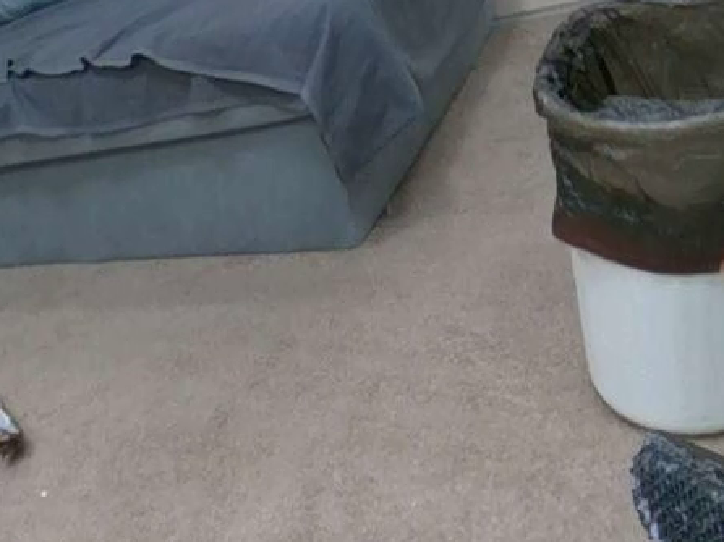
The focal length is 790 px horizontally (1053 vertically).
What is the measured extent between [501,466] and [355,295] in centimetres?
35.6

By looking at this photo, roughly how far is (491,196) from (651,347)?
18.83 inches

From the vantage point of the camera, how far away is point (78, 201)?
1.345 m

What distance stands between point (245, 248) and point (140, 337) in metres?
0.217

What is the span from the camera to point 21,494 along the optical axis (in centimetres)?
87.3

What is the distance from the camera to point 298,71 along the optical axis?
1.073 m

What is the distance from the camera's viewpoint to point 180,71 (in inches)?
44.95

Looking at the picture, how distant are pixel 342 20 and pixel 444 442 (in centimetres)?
45.9

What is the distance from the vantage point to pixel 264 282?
1168 millimetres

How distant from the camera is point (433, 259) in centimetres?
110.0

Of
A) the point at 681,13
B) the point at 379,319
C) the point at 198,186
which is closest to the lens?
the point at 681,13

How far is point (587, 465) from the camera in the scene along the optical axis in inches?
29.84

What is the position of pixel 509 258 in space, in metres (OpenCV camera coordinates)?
(0.184, -0.009, 1.063)

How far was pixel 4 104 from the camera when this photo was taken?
1296 mm

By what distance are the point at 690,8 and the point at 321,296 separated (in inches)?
20.10

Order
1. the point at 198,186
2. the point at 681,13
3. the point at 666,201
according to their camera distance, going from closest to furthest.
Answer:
the point at 666,201
the point at 681,13
the point at 198,186

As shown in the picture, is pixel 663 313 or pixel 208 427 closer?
pixel 663 313

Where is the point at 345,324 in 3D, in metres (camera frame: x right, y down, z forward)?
(-0.025, 0.054, 1.037)

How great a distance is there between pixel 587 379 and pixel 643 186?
22.5 centimetres

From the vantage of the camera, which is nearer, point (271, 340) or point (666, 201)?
point (666, 201)

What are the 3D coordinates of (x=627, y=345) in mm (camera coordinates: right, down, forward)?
(236, 54, 751)

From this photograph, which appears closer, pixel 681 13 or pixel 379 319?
pixel 681 13

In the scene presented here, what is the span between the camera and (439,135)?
54.67 inches
